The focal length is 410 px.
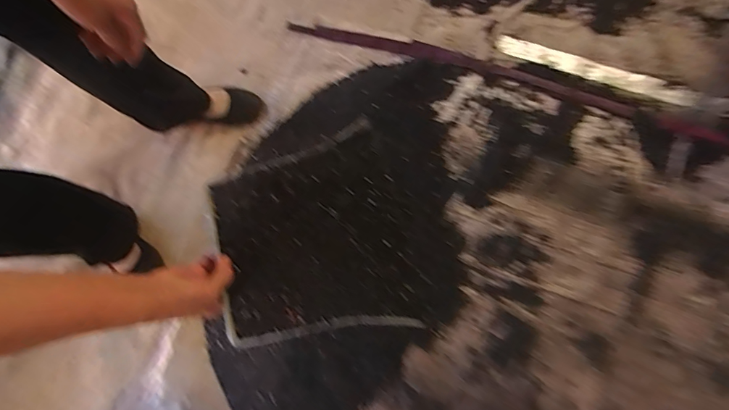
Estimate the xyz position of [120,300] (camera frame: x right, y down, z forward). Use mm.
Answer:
(-245, 97, 409)

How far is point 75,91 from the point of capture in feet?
3.102

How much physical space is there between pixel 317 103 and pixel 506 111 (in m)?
0.447

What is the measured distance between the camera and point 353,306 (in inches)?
18.61

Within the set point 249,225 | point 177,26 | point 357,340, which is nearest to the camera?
point 249,225

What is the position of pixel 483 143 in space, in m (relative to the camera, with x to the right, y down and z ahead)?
(0.276, -0.142, 0.944)

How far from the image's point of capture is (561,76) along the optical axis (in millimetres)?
979

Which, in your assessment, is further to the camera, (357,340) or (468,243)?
(468,243)

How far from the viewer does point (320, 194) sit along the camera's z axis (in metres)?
0.501

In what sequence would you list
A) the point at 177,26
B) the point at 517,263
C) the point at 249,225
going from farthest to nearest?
the point at 177,26 > the point at 517,263 > the point at 249,225

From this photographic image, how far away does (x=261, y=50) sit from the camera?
38.79 inches

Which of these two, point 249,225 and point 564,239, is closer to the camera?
point 249,225

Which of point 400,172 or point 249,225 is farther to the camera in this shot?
point 400,172

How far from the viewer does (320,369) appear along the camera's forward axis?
803mm

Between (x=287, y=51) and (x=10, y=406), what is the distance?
949 millimetres

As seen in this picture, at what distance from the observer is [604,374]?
2.743 ft

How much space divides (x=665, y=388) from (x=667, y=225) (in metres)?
0.338

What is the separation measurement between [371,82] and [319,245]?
60.0 cm

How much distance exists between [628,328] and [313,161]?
0.770 metres

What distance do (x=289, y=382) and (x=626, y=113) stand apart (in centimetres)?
95.4

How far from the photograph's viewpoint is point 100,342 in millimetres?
831

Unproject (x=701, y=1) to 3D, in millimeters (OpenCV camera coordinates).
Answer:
(830, -502, 1002)

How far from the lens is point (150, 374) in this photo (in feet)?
2.713
